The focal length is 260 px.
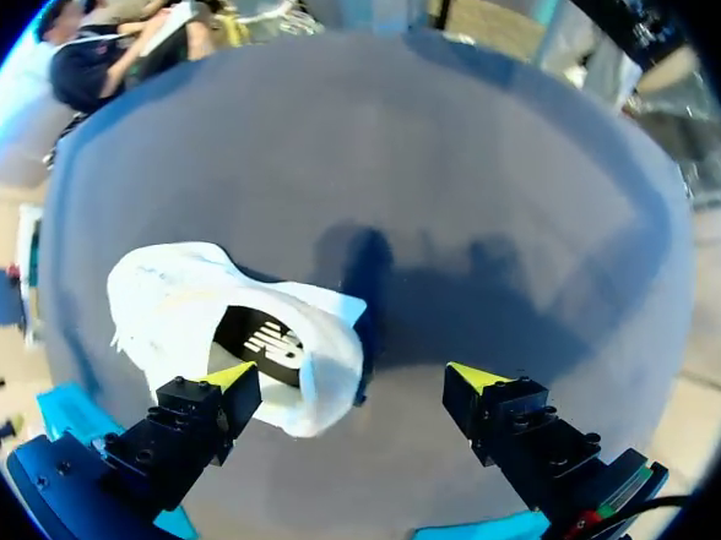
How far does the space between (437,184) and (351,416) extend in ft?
0.760

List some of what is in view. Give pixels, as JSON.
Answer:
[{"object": "sneaker", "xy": [209, 306]}]

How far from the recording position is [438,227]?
0.217m

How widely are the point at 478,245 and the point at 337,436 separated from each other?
0.752ft

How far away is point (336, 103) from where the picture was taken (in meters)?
0.222

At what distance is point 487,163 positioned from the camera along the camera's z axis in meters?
0.213

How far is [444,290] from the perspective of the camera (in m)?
0.217

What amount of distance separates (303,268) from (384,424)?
0.168 m

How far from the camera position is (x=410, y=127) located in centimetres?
21.7

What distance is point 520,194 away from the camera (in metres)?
0.211

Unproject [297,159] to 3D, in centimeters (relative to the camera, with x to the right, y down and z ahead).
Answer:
(-5.9, -10.5, 22.5)

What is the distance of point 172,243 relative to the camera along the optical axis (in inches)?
9.28

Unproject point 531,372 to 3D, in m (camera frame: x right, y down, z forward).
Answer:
(0.176, 0.105, 0.209)

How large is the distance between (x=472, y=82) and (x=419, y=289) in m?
0.236

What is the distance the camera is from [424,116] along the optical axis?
216 millimetres
